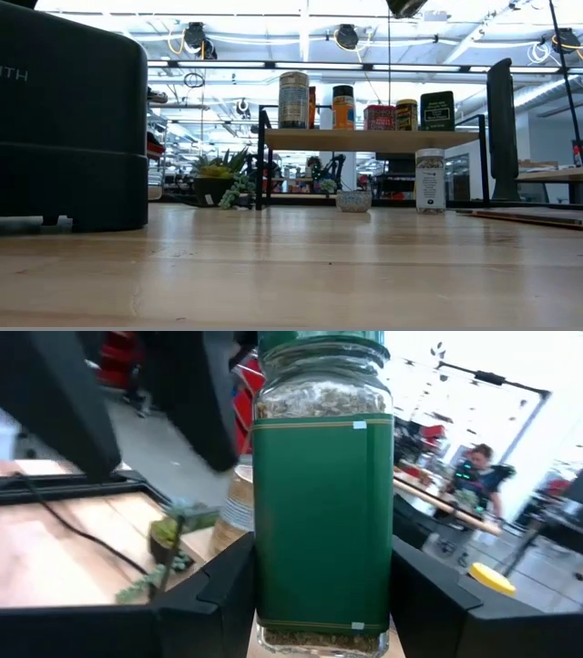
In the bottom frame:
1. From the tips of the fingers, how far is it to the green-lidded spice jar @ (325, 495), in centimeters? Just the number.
3.3
